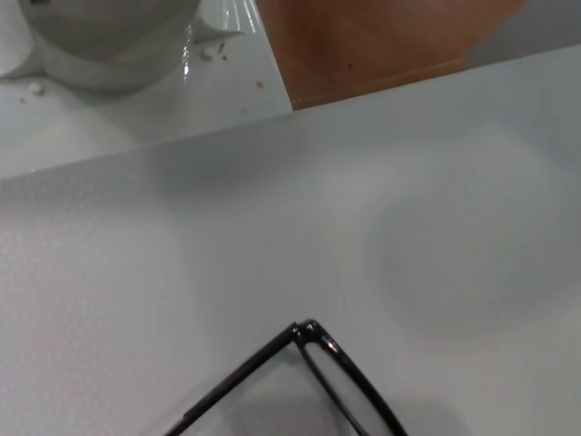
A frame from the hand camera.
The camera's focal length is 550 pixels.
> Can you tell how far the surface at 106,343 is from the camera?
It's about 21.6 centimeters away.
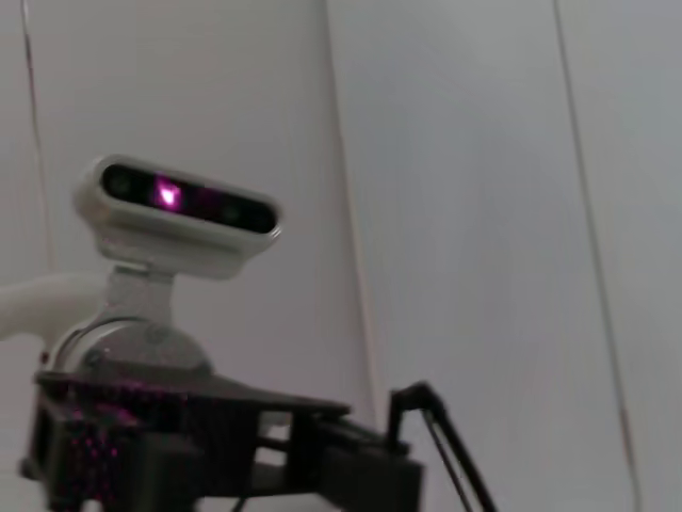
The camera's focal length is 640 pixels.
> Can you tell how far the surface at 454,60 is from the camera?
It's about 67.6 centimeters away.
